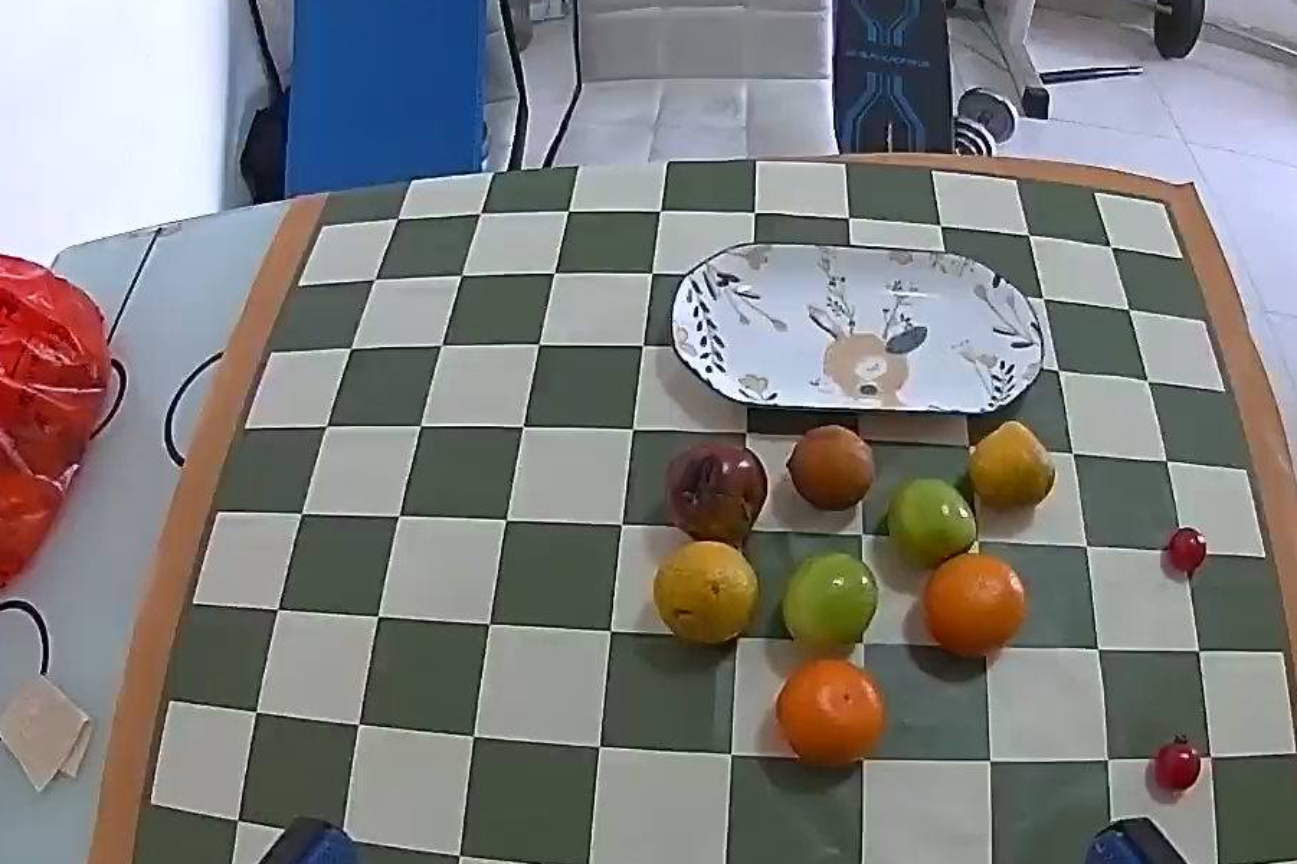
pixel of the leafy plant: not in the image
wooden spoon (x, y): not visible
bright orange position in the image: (975, 602)
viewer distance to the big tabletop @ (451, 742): 0.531 m
